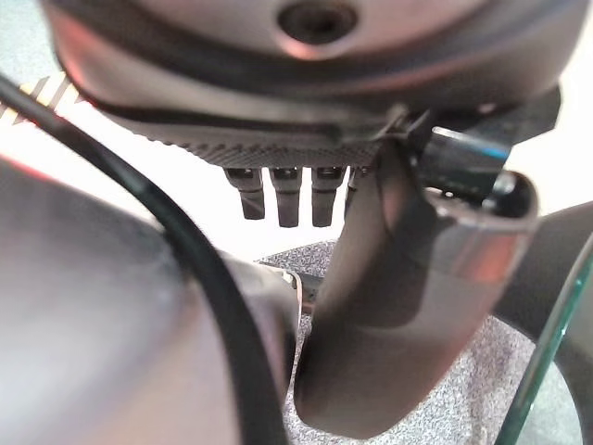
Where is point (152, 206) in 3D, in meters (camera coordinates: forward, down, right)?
(0.074, -0.007, -0.042)

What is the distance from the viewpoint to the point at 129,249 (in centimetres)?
6.2

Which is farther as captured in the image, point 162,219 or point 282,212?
point 282,212

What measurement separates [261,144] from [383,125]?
0.104 feet

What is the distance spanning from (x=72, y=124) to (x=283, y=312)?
0.282 feet

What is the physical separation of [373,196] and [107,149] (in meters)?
0.077

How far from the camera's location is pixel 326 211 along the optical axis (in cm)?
19.9

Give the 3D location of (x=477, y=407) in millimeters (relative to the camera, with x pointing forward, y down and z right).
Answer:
(546, 332, 318)

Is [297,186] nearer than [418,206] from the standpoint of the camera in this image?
No

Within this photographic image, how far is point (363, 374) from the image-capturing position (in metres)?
0.080

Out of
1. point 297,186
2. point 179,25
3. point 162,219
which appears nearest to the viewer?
point 179,25

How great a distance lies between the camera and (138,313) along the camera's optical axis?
2.26 inches

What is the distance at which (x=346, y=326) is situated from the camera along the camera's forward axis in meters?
0.076

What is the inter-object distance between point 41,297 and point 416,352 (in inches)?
3.02

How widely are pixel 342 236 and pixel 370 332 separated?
0.028m

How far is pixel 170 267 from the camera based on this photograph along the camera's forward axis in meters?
0.067

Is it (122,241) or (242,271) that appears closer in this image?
(122,241)

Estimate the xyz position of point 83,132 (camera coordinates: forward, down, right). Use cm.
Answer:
(8.4, -3.0, -6.8)

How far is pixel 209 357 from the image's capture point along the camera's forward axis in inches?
2.59

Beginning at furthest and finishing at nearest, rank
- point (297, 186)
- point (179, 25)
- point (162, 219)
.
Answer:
point (297, 186) → point (162, 219) → point (179, 25)

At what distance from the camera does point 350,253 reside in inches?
2.99

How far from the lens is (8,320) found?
4.2 cm
